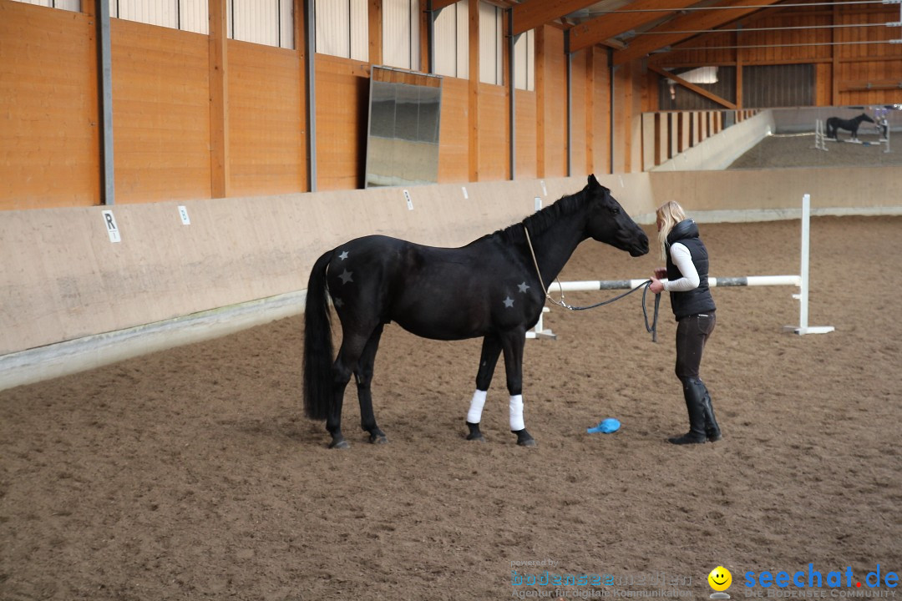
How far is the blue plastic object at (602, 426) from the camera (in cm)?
621.1
